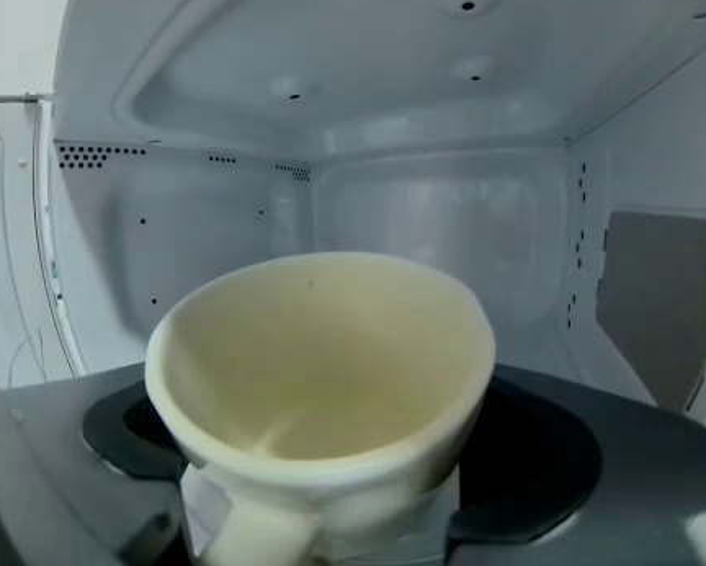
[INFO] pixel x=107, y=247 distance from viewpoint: 11cm
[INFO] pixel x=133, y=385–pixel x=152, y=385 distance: 1cm
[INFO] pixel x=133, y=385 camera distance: 6cm
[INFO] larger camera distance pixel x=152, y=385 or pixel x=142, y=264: pixel x=142, y=264
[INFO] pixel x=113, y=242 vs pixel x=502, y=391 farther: pixel x=113, y=242
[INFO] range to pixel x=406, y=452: 5cm
